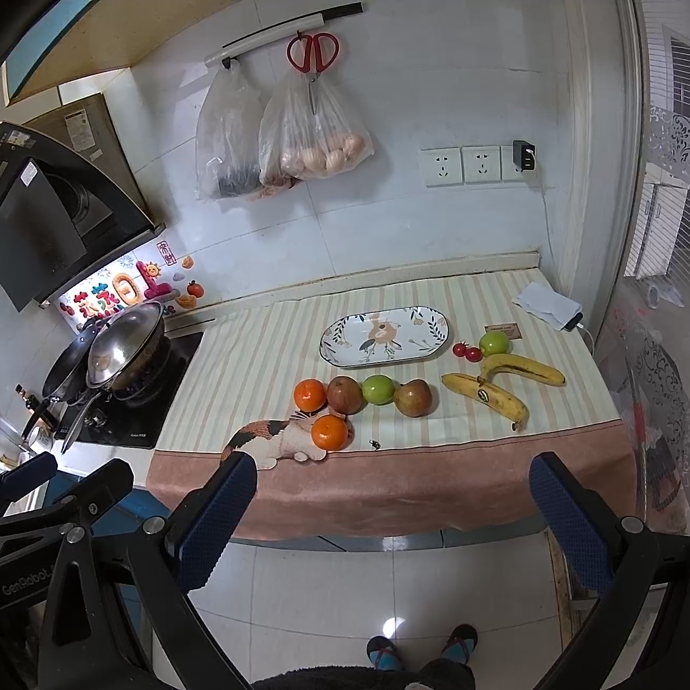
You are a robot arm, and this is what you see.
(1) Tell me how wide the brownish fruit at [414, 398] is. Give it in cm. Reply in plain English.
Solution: Side to side, the width of the brownish fruit at [414, 398] is about 6.3 centimeters.
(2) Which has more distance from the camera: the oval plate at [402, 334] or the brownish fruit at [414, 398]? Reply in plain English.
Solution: Checking the brownish fruit at [414, 398] against the oval plate at [402, 334], the farther from the camera turns out to be the oval plate.
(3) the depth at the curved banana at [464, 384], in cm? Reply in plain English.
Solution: Relative to the camera, the curved banana at [464, 384] sits at a depth of 57.9 centimeters.
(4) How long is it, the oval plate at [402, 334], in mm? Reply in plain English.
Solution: Lengthwise, the oval plate at [402, 334] comes in at around 281 millimeters.
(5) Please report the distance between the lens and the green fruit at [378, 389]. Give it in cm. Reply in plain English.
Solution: In camera coordinates, the green fruit at [378, 389] has a depth of 57.9 centimeters.
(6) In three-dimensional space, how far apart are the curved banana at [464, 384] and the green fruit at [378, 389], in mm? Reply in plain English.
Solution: The curved banana at [464, 384] and the green fruit at [378, 389] are 153 millimeters apart.
